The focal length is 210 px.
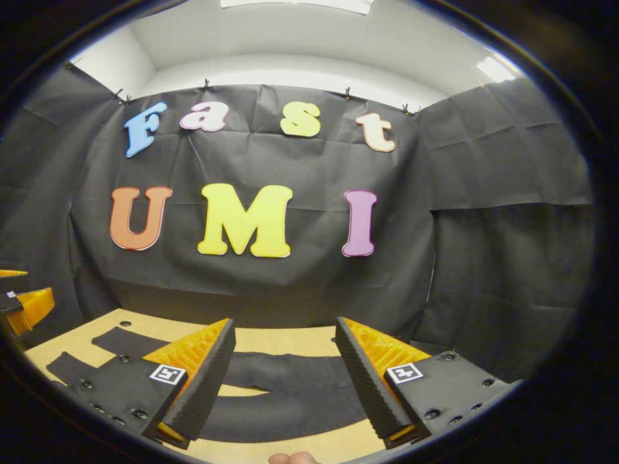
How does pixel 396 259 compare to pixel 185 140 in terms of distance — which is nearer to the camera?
pixel 185 140

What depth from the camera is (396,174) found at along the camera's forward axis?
932 mm

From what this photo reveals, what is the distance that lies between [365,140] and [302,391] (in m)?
1.178

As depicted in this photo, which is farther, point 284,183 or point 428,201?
point 428,201

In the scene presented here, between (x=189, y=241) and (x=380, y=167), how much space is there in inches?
36.67

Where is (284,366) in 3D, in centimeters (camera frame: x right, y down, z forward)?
(-5.8, 44.0, 47.6)

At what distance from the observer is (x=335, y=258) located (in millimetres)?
815

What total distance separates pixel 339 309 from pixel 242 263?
0.476m

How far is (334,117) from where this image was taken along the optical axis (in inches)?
36.99

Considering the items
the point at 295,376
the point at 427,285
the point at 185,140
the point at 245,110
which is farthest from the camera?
the point at 427,285

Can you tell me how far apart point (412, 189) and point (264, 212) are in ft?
2.458

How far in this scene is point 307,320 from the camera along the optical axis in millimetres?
808

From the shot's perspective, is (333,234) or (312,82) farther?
(312,82)

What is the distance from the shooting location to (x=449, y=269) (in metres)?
0.841

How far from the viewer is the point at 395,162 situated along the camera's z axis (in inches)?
37.21

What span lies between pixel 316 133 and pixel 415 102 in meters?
1.030

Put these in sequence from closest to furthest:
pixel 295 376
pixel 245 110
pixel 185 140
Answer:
1. pixel 295 376
2. pixel 185 140
3. pixel 245 110

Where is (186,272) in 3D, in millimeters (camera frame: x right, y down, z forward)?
(-469, 178, 674)

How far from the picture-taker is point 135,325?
52.3 centimetres

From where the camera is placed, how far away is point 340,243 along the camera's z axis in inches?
32.31

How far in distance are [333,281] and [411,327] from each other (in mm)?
548

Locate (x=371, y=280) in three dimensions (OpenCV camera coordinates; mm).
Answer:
(283, 245, 883)

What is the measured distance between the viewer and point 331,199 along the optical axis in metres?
0.846
